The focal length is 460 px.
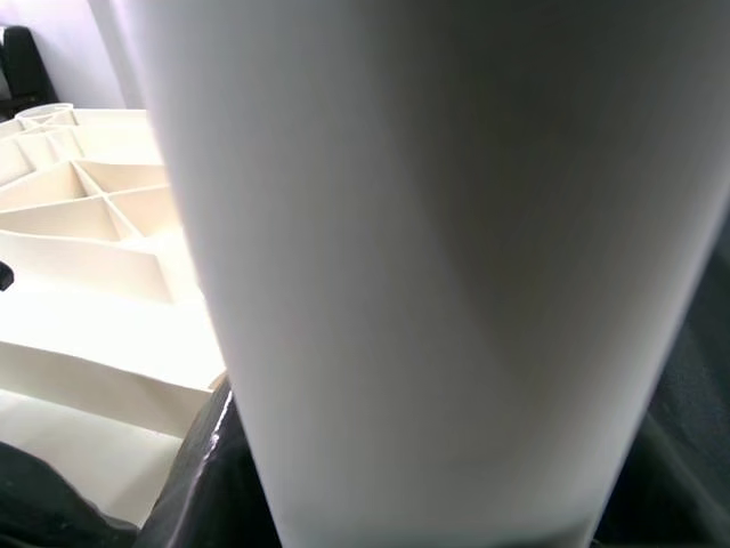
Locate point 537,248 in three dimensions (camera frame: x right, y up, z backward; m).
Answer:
(0.016, 0.002, -0.043)

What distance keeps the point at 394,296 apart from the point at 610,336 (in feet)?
0.080

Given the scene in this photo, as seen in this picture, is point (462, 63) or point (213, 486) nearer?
point (462, 63)

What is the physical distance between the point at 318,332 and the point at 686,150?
0.039m

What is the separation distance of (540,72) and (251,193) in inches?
1.07

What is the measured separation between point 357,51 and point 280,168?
12mm

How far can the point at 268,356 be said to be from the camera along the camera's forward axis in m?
0.054

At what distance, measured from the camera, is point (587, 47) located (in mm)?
35

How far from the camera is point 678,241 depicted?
4.6 cm

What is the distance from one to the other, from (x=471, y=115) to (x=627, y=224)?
0.019m

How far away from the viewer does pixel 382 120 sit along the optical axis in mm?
38

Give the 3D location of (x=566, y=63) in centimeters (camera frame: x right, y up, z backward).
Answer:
(1.6, 1.6, -3.6)

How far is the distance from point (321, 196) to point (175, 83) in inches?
0.67

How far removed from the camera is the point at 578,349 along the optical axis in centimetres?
5.0

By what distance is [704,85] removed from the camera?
3.8cm

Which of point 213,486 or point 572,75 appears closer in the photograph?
point 572,75

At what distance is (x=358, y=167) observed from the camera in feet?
0.132

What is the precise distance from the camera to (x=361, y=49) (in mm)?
36

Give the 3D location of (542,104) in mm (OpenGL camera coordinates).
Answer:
(14, 13, -37)

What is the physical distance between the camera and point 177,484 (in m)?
0.057
